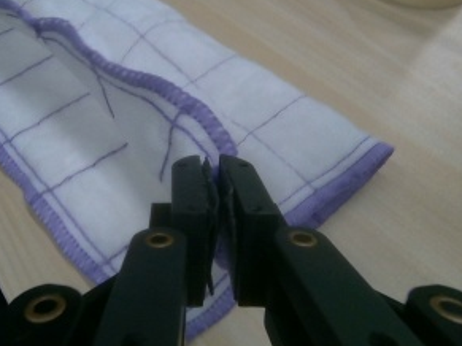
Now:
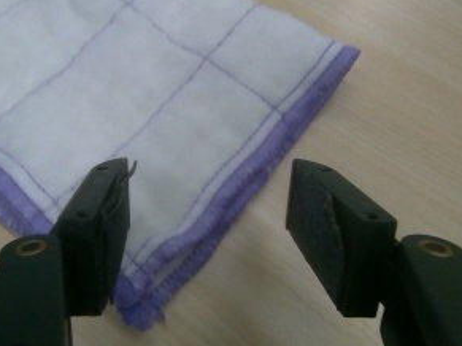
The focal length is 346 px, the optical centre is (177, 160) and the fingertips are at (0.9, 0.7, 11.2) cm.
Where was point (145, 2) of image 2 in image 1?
[207, 82]
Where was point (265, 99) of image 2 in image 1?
[300, 173]
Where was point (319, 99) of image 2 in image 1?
[352, 184]
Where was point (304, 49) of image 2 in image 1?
[340, 139]
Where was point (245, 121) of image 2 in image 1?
[279, 187]
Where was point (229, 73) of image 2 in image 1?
[269, 147]
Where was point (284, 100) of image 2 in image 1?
[318, 178]
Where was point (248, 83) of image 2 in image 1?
[285, 158]
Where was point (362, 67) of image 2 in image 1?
[400, 162]
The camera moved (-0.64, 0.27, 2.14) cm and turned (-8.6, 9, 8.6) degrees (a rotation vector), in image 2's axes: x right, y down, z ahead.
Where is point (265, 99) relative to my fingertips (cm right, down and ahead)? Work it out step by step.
Match in image 1: (300, 173)
Lens distortion: small
With the camera's turn undone = (300, 173) rotated by (8.6, -9, -8.6) degrees = (239, 108)
Shift in x = 239 - 265 = -26 px
Pixels from centre = 239 - 177 = 62 px
Depth = (focal length · move right - pixels from centre · move ahead) / shift = (346 · (-0.64) - 62 · 2.14) / (-26) = (-221.44 - 132.68) / (-26) = -354.12 / (-26) = 13.6 cm
Right of the camera = (x - centre x) · depth / focal length = (265 - 177) · 13.6 / 346 = 3.5 cm
Down from the camera = (y - centre y) · depth / focal length = (99 - 160) · 13.6 / 346 = -2.4 cm
Offset = (right, down, depth) - fingertips = (3.5, -2.4, 13.6) - (0.9, 0.7, 11.2) = (2.6, -3.1, 2.4) cm
Would the fingertips close on that exact spot? no
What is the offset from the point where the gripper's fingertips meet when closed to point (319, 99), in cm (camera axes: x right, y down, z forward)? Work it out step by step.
Match in image 1: (352, 184)
Lens distortion: small
With the camera's turn undone = (352, 184) rotated by (8.6, -9, -8.6) degrees = (287, 111)
Shift in x = 287 - 319 = -32 px
Pixels from centre = 287 - 177 = 110 px
Depth = (focal length · move right - pixels from centre · move ahead) / shift = (346 · (-0.64) - 110 · 2.14) / (-32) = (-221.44 - 235.4) / (-32) = -456.84 / (-32) = 14.3 cm
Right of the camera = (x - centre x) · depth / focal length = (319 - 177) · 14.3 / 346 = 5.9 cm
Down from the camera = (y - centre y) · depth / focal length = (99 - 160) · 14.3 / 346 = -2.5 cm
Offset = (right, down, depth) - fingertips = (5.9, -2.5, 14.3) - (0.9, 0.7, 11.2) = (5.0, -3.2, 3.1) cm
Would the fingertips close on that exact spot? no
